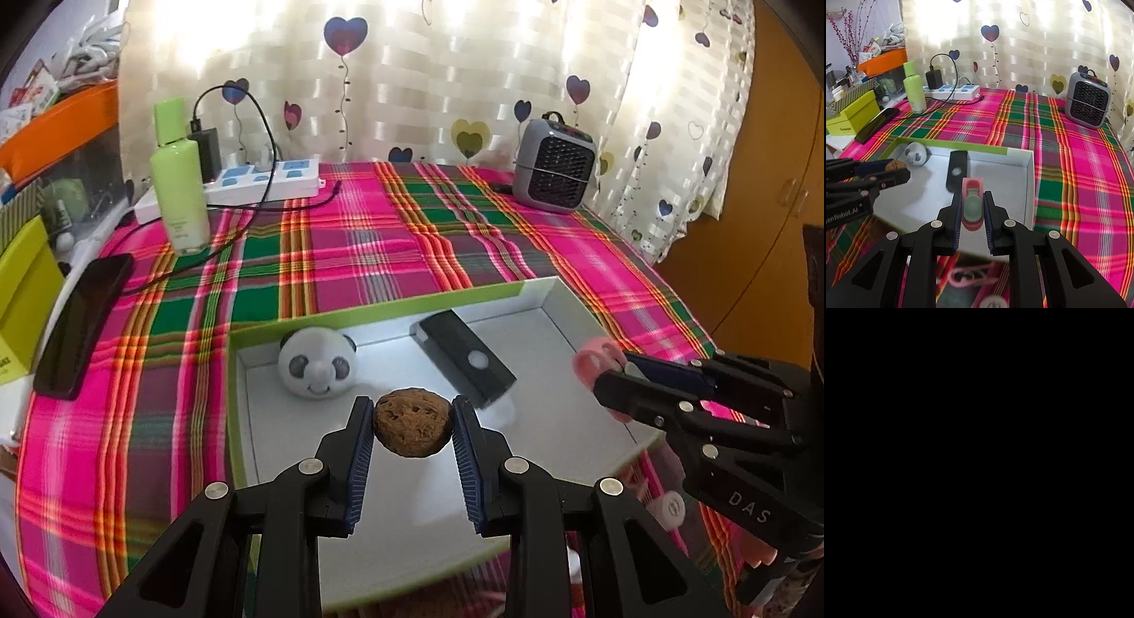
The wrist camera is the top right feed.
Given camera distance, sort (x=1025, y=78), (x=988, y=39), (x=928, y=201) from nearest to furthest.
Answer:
(x=928, y=201)
(x=988, y=39)
(x=1025, y=78)

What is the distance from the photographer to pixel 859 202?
7.3cm

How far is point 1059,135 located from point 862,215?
34.3 centimetres

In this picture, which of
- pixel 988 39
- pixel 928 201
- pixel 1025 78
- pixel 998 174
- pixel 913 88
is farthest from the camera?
pixel 1025 78

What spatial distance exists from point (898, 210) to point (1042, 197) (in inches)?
8.10

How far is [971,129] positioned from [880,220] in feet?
0.797

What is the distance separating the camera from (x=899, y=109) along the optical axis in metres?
0.423

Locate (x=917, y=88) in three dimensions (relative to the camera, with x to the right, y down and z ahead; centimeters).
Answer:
(-16.3, -17.8, 33.6)

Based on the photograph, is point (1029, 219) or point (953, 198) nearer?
point (953, 198)

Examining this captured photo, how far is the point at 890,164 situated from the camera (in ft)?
0.501

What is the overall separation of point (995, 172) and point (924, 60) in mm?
579

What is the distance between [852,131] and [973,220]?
1.614 feet

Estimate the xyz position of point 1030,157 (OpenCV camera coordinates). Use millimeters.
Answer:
(74, 5, 201)

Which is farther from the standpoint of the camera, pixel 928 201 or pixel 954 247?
pixel 928 201

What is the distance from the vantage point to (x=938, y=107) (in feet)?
1.266

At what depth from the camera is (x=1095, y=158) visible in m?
0.229

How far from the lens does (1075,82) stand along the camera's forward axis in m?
0.258

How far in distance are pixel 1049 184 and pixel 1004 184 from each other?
69 mm

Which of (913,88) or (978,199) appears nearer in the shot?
(978,199)

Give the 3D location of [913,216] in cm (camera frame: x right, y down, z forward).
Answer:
(-9.0, 8.5, 17.0)

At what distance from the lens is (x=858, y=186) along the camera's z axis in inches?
3.45

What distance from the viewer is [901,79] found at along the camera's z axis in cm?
50.6

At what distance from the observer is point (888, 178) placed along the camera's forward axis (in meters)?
0.126
